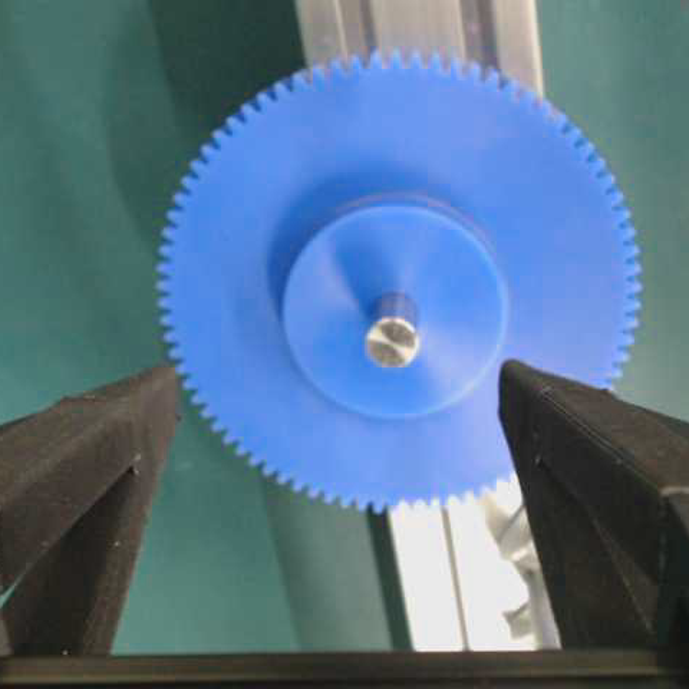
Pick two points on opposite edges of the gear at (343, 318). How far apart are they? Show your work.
Real span ≈ 11.2 cm
Edge pixels: (219, 431), (566, 119)
Span in pixels = √((566 − 219)² + (431 − 119)²) = 467 px
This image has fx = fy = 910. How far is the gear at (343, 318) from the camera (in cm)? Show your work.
Depth = focal length × real span ÷ span in pixels = 910 × 11.2 ÷ 467 = 21.8 cm
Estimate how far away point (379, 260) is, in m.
0.203
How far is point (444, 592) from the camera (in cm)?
27.7
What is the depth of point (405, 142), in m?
0.201
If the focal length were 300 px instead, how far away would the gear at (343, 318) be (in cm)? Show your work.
Depth = focal length × real span ÷ span in pixels = 300 × 11.2 ÷ 467 = 7.2 cm
